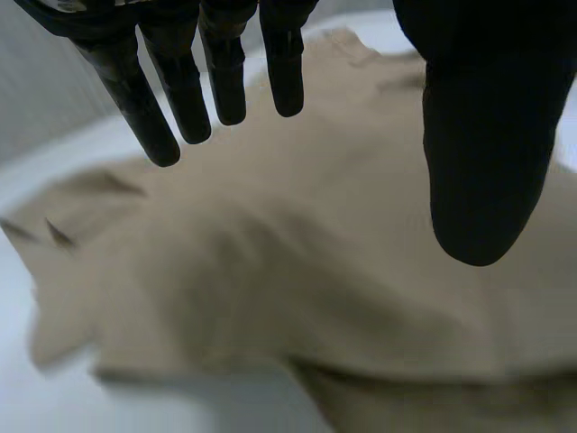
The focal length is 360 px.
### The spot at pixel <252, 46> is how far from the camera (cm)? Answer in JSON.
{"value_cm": 84.7}

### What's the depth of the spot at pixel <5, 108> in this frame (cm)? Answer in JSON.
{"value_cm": 61.7}

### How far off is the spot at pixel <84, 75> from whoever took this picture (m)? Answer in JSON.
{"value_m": 0.669}

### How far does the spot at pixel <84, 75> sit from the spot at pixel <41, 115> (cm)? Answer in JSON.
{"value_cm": 10.9}

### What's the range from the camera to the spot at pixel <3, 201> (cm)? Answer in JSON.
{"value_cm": 54.0}

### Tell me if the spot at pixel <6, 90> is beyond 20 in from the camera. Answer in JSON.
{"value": true}

